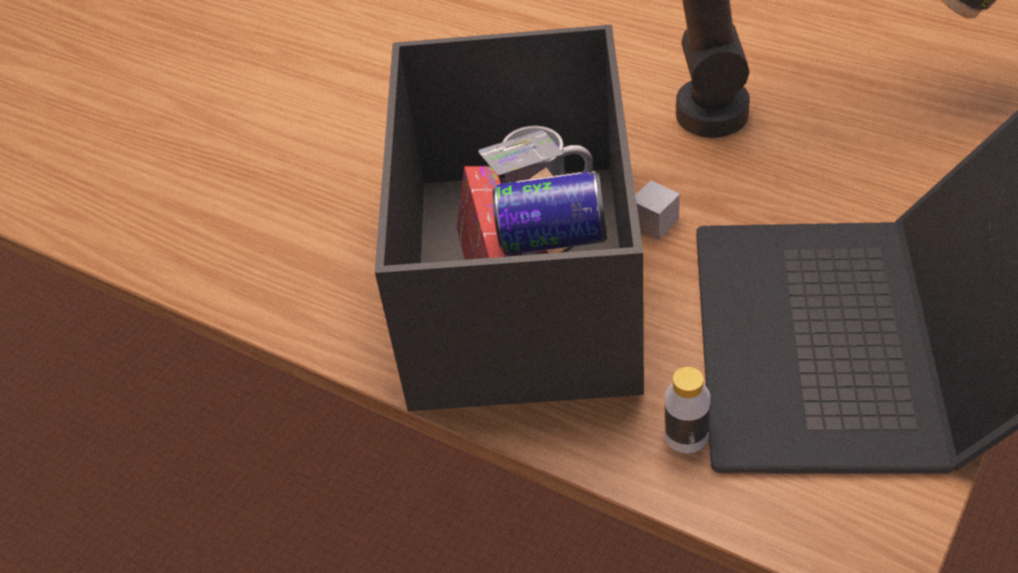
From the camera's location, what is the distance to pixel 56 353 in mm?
2691

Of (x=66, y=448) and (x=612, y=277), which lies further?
(x=66, y=448)

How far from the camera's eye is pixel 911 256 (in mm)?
1395

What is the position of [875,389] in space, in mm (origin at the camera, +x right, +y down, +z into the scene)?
(388, 109, 1282)

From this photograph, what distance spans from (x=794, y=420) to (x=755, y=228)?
290 millimetres

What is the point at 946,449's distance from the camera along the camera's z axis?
4.014 feet

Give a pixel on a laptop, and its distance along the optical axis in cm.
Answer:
[868,331], 133.6 cm

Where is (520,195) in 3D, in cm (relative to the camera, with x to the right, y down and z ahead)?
(1.2, -9.2, 121.9)

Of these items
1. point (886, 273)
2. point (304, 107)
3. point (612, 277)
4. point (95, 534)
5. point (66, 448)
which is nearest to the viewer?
point (612, 277)

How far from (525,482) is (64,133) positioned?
1.092 metres

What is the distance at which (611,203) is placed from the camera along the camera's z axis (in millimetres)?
1527

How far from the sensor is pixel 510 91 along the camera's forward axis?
147.8 cm

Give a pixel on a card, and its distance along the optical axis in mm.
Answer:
(520,152), 1414 mm

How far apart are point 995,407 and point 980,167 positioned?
300mm

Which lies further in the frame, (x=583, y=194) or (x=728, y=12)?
(x=728, y=12)

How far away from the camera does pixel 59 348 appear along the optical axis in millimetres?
2702

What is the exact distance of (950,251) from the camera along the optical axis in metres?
1.335

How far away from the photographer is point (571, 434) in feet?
4.235

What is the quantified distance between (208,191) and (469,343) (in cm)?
54.5
